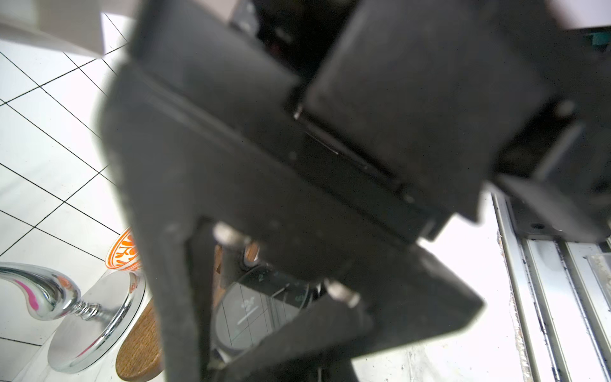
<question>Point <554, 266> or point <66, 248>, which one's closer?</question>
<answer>point <554, 266></answer>
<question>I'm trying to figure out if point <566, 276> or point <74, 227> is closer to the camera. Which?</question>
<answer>point <566, 276></answer>
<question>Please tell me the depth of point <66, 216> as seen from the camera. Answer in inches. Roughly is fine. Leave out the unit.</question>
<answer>17</answer>
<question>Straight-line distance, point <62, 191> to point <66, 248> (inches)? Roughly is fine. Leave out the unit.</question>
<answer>4</answer>
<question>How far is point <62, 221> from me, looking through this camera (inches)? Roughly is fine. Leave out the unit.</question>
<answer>17</answer>
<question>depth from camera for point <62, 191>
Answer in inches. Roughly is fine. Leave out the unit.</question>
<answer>17</answer>
